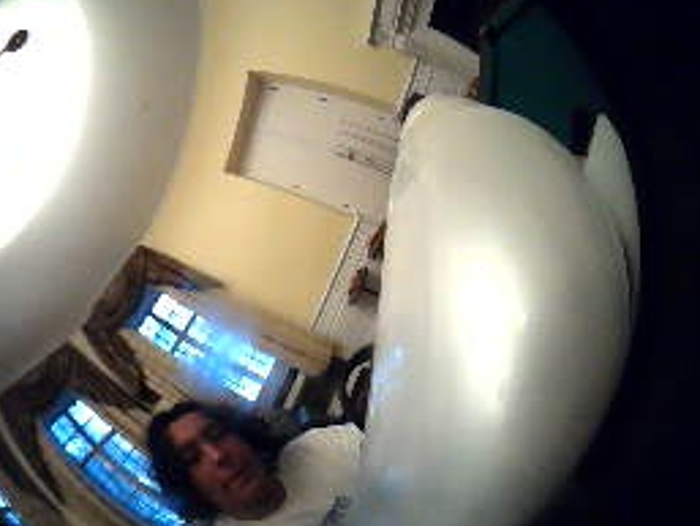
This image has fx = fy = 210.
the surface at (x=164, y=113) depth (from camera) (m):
1.68
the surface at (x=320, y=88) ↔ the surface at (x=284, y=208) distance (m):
1.71
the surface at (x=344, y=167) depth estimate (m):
2.66
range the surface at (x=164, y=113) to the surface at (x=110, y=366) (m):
3.49
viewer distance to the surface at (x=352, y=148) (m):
2.61
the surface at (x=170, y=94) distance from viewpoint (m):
1.59
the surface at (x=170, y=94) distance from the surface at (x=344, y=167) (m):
2.69
